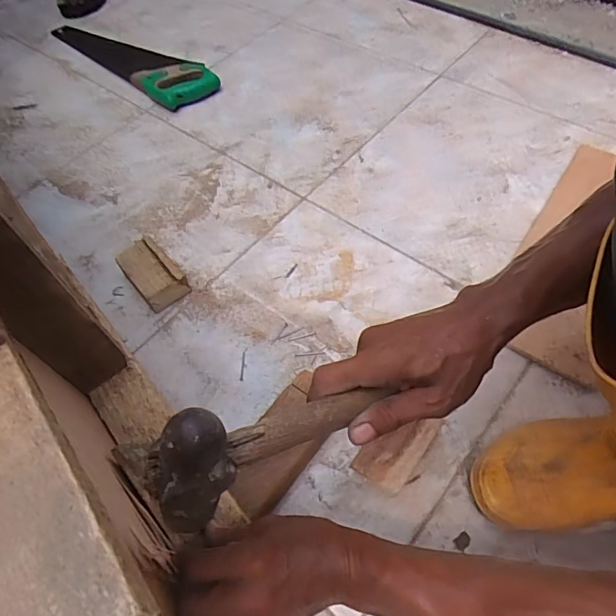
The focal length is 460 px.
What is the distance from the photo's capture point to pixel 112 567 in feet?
0.302

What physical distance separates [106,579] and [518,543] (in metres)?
0.478

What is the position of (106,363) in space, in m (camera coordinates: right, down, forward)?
(-0.211, 0.058, 0.482)

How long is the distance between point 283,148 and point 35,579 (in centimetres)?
76.7

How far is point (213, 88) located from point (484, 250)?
1.956 ft

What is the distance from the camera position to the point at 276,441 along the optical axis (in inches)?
11.09

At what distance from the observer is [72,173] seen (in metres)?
0.816

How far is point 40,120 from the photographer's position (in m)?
0.913

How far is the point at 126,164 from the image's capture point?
0.811m

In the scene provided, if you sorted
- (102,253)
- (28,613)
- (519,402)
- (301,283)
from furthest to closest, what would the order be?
(102,253) > (301,283) > (519,402) > (28,613)

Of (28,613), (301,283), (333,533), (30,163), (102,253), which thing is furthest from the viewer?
(30,163)

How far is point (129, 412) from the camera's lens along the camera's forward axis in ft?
1.567

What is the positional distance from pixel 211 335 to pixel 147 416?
6.33 inches

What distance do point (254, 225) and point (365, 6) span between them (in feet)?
2.134

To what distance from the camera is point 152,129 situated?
2.793 feet

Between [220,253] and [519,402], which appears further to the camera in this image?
[220,253]

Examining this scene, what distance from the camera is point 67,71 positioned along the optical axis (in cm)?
103.6

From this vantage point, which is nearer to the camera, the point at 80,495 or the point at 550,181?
the point at 80,495

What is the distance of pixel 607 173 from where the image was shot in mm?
689

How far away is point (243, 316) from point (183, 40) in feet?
2.385

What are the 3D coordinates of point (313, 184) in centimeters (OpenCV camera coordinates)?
(0.9, -20.0, 74.6)

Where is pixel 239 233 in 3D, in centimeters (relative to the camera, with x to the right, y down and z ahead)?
(-10.3, -11.3, 69.8)

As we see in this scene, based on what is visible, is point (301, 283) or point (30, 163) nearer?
point (301, 283)
